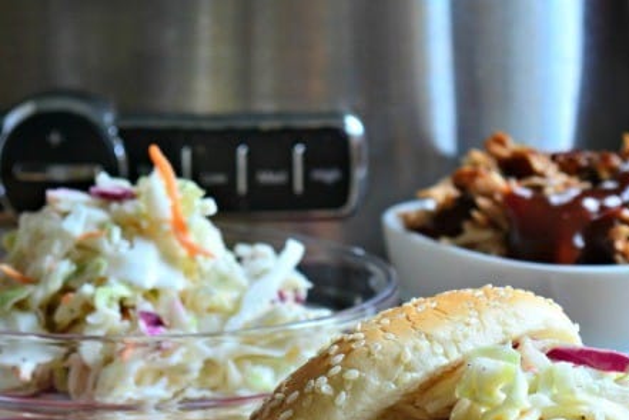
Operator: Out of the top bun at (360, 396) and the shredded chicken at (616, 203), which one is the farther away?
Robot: shredded chicken
